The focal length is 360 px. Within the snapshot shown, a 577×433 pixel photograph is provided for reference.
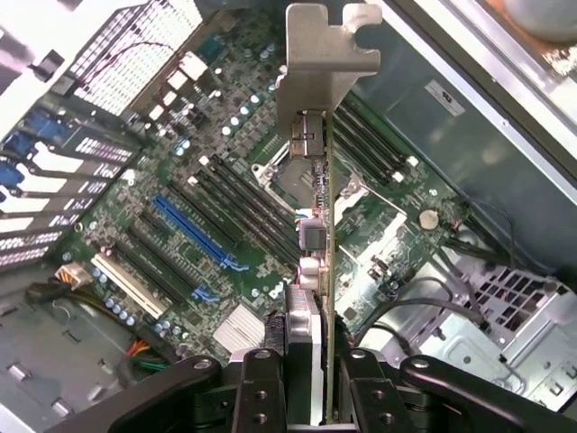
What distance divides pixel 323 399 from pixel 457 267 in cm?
31.1

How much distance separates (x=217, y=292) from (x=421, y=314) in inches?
8.40

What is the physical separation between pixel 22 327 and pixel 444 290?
0.381 m

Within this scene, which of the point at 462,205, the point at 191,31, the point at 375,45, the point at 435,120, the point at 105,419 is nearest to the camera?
the point at 105,419

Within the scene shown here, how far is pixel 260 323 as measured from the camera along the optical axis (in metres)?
0.353

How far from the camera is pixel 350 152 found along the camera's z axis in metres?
0.348

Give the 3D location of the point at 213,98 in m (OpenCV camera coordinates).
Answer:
(-0.073, -0.119, 0.345)

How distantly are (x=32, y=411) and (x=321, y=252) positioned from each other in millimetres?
225

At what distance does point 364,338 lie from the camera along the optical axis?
0.371m

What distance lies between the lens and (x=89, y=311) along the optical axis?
13.39 inches

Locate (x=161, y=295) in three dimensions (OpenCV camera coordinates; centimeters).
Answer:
(-12.6, 7.5, 35.5)

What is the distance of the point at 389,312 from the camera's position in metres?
0.369

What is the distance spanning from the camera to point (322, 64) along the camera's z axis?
0.098 m

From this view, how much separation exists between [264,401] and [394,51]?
23.0cm

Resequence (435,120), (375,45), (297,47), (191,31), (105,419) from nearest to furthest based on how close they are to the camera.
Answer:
(105,419), (297,47), (375,45), (435,120), (191,31)

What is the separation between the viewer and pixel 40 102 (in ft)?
0.669

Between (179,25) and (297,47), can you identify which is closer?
(297,47)

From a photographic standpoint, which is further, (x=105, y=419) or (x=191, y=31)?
(x=191, y=31)

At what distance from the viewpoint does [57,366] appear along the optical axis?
0.871 ft

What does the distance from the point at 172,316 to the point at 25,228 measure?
150 mm

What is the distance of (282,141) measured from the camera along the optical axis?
0.348 metres

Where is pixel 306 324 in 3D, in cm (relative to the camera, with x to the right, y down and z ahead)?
(0.6, 3.6, 12.4)
